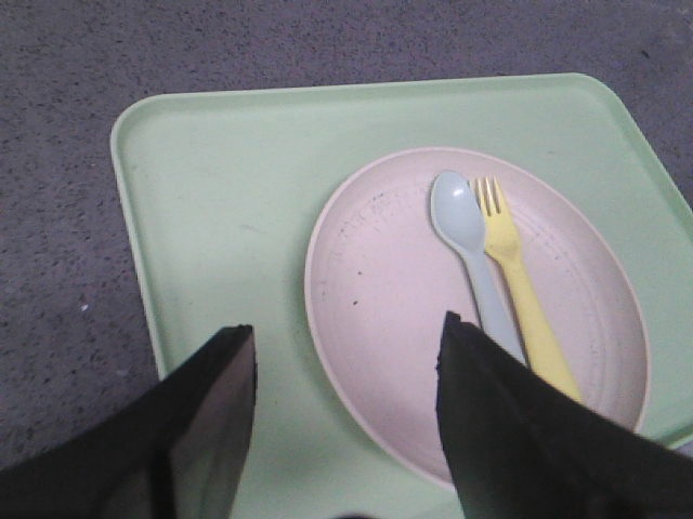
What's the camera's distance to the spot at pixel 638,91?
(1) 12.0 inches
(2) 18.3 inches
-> (2) 18.3 inches
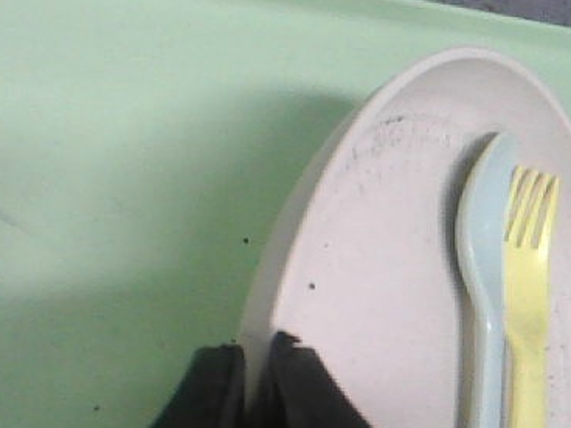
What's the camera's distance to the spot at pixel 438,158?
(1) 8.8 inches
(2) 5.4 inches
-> (1) 8.8 inches
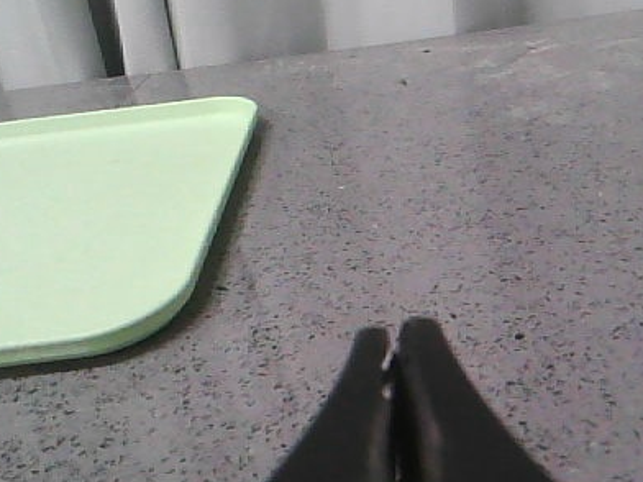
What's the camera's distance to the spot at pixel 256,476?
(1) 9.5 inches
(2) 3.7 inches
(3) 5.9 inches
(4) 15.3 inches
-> (1) 9.5 inches
